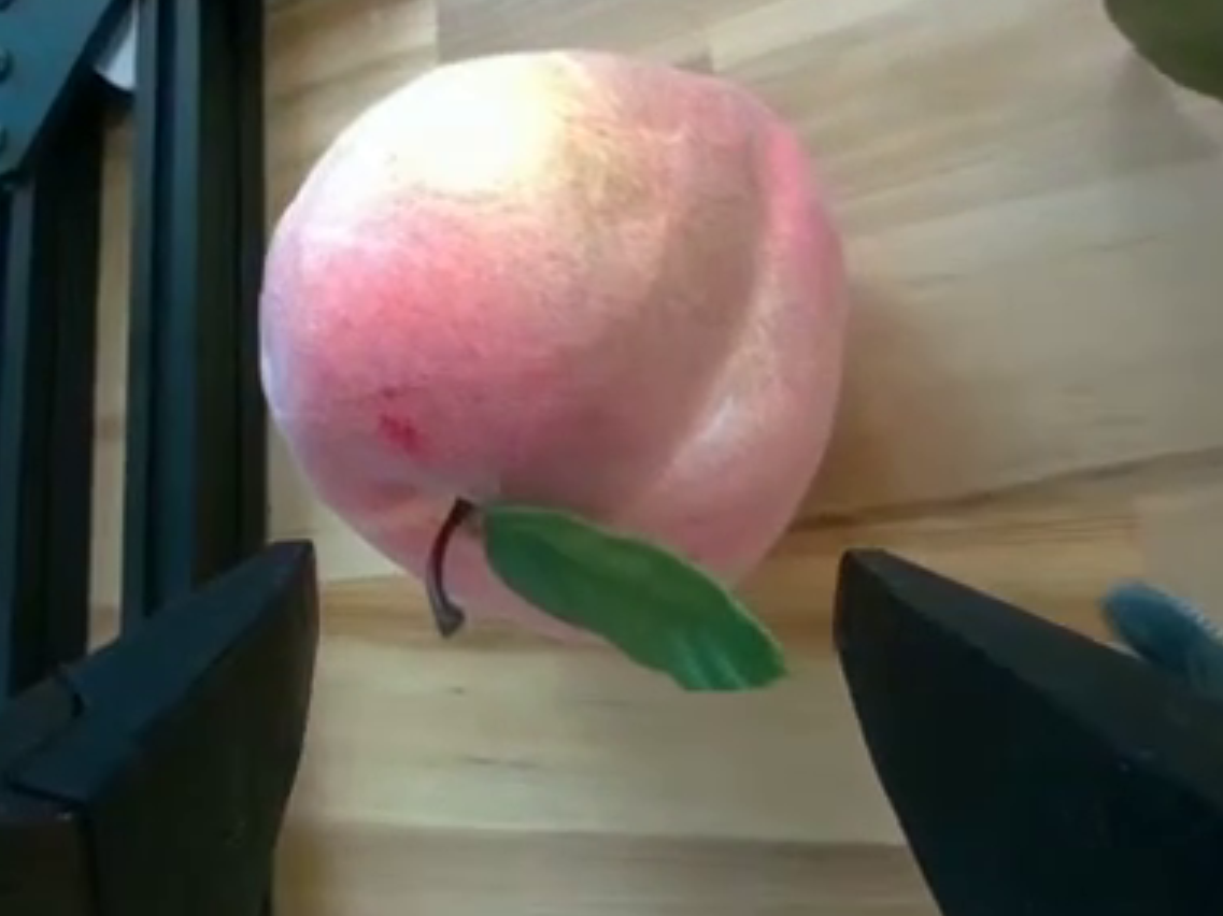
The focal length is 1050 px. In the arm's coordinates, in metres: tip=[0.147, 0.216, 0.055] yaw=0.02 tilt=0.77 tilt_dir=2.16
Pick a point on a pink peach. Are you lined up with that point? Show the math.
Pink peach: pixel (556, 333)
Going straight down, the gripper lands at: (580, 589)
Gap right in the picture ≈ 0.001 m
Gap up in the picture ≈ 0.026 m
Picture right, in the arm's axes = (cos(yaw), sin(yaw)) = (cos(0.02), sin(0.02)) = (1.000, 0.020)
Picture up, in the arm's axes = (-sin(yaw), cos(yaw)) = (-0.020, 1.000)
Move = gap right × picture right + gap up × picture up = 0.001 × (1.000, 0.020) + 0.026 × (-0.020, 1.000) = (0.000, 0.026) m
New position = tip + move = (0.147, 0.216) + (0.000, 0.026) = (0.147, 0.242) m
Length of the move = √(0.000² + 0.026²) = 0.026 m
Lined up (within 0.02 m)? 0.026 ≥ 0.02, so no
